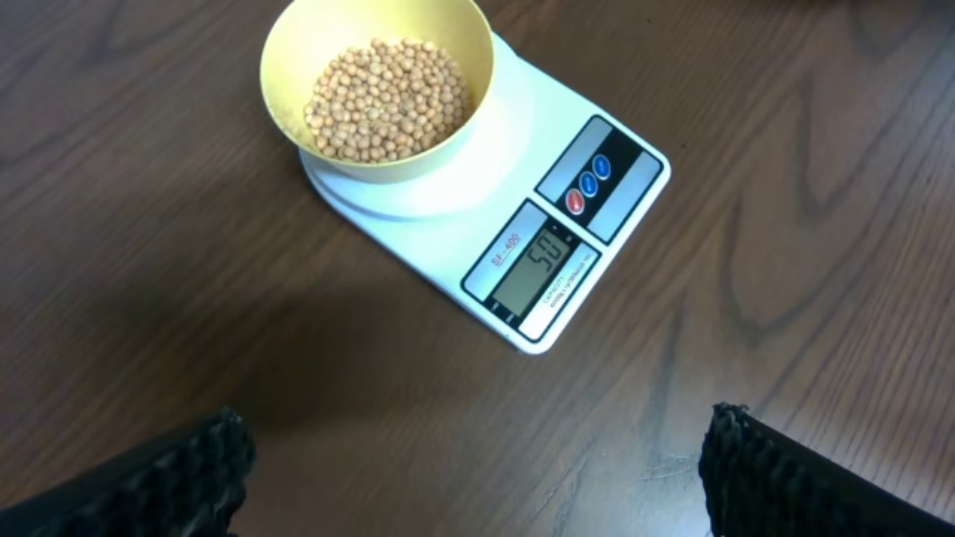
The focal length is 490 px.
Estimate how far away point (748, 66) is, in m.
0.341
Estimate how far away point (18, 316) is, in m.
0.286
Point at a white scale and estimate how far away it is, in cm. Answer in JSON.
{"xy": [509, 225], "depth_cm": 28.2}
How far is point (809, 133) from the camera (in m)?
0.325
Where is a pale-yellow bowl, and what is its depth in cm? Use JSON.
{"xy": [323, 27], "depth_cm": 27.1}
